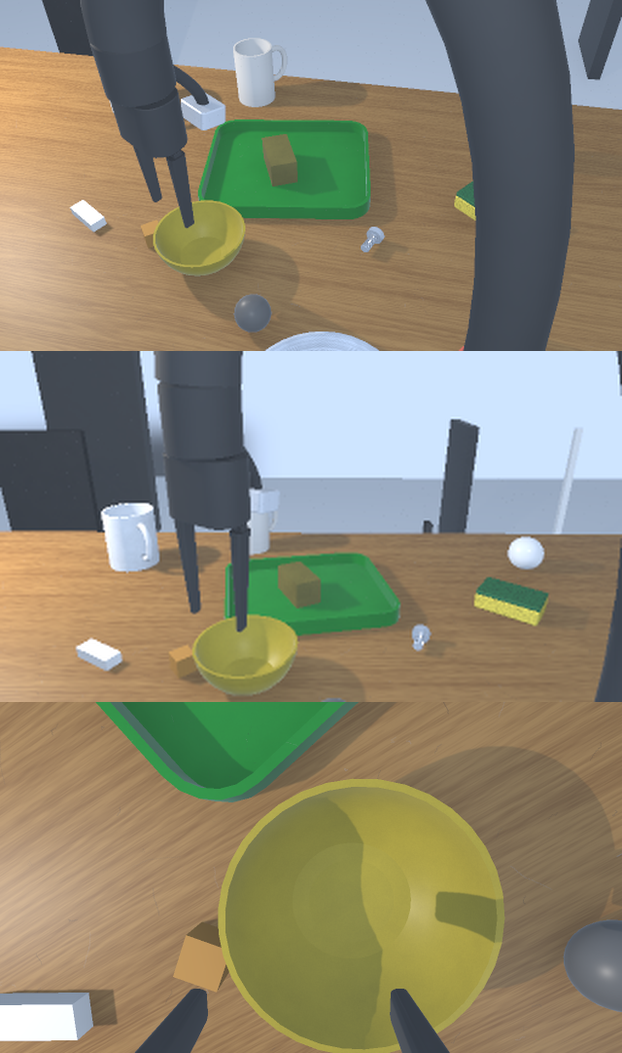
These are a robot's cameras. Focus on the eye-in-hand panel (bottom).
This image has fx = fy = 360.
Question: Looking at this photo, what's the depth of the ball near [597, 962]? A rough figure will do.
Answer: 161 mm

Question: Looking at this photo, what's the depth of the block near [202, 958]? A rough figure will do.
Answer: 177 mm

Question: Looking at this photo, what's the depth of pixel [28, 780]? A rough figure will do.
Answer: 189 mm

